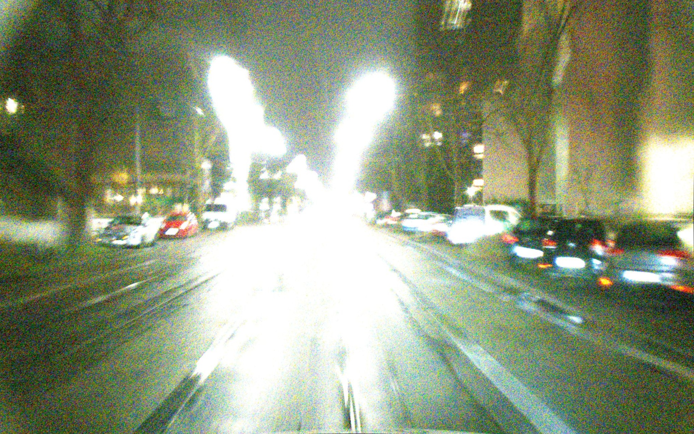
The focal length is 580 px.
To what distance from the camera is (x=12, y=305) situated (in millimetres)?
9759

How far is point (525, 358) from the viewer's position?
657 cm

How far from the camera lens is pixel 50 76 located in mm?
20468

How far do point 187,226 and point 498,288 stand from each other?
24932mm

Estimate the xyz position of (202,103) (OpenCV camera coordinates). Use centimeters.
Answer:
(-1021, -712, 3963)

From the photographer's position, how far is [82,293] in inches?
430

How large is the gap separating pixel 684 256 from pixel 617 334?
2.51m

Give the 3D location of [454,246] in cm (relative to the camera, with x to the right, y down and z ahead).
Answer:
(422, 130, 2418)

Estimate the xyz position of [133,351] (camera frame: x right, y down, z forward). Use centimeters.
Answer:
(-242, 144, 642)

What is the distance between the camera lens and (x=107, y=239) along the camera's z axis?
24.5 m

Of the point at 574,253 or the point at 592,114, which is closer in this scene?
the point at 574,253

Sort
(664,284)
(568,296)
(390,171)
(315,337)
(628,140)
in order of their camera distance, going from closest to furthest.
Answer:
(315,337)
(664,284)
(568,296)
(628,140)
(390,171)

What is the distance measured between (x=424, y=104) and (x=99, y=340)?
101 ft

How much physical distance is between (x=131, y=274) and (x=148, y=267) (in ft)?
6.31

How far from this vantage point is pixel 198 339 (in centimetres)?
712

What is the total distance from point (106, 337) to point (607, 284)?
8.16m

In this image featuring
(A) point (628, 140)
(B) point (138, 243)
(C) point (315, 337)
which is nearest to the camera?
(C) point (315, 337)

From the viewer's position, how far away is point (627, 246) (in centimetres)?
1005

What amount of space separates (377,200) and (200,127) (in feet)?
123

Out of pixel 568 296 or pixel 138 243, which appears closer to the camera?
pixel 568 296

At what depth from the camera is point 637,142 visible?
32.2 metres

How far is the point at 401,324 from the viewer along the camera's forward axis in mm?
8063

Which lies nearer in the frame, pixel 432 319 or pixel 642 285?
pixel 432 319
